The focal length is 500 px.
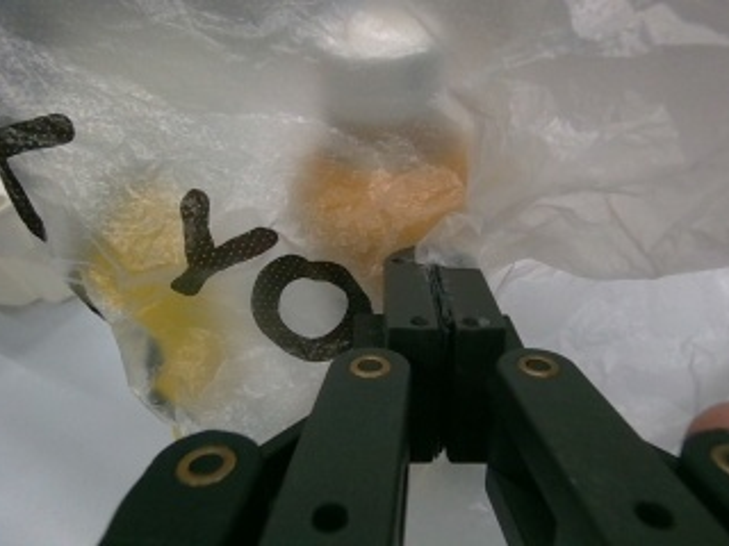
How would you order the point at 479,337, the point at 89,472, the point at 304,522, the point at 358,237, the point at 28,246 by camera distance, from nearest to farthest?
the point at 304,522 < the point at 479,337 < the point at 358,237 < the point at 89,472 < the point at 28,246

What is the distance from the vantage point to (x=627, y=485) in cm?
4.9

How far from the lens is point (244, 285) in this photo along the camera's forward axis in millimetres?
137

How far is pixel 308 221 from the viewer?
132mm

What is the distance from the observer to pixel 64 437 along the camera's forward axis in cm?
23.5

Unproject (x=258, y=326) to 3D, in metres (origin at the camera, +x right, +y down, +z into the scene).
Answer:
(-0.029, 0.015, 0.139)

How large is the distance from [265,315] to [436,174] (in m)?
0.060

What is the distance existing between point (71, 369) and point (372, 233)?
21.0 cm

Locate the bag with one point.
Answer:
(654, 205)

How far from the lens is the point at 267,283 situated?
13.6 cm

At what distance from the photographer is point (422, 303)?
3.64 inches

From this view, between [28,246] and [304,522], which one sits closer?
[304,522]

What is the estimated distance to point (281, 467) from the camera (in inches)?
2.59

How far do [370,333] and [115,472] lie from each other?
180mm

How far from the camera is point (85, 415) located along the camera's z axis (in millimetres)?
242

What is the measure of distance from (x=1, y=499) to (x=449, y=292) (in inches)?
8.97

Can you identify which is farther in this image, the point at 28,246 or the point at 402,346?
the point at 28,246

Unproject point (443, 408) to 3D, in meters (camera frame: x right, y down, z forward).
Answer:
(0.014, 0.024, 0.087)
